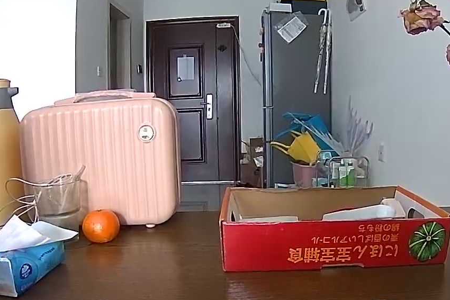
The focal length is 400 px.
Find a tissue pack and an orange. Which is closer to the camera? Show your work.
Tissue pack: pixel (14, 264), depth ≈ 42.9 cm
Orange: pixel (101, 226), depth ≈ 62.9 cm
Compare the depths: 42.9 < 62.9
Answer: tissue pack
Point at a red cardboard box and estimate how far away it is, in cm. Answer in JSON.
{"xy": [334, 248], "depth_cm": 51.5}
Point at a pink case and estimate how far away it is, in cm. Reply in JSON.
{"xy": [99, 158], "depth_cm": 67.7}
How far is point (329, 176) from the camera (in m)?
2.272
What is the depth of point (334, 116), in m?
3.107
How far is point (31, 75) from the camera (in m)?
2.620
